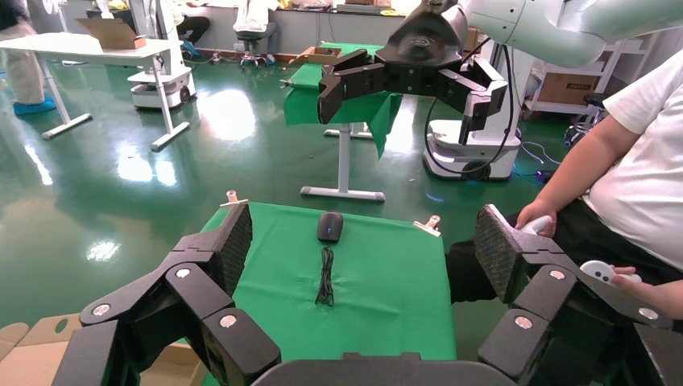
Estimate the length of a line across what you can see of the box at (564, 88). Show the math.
Real size ≈ 47.3 cm
Edges: (542, 87), (593, 90)
Size in pixels = √((593 − 542)² + (90 − 87)²) = 51 px
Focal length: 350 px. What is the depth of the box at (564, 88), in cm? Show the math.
Distance = focal length × real size ÷ size in pixels = 350 × 47.3 ÷ 51 = 324.6 cm
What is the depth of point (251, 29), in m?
4.468
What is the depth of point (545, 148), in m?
2.947
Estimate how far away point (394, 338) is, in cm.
63.1
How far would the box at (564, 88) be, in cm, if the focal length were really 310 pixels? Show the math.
Distance = focal length × real size ÷ size in pixels = 310 × 47.3 ÷ 51 = 287.5 cm
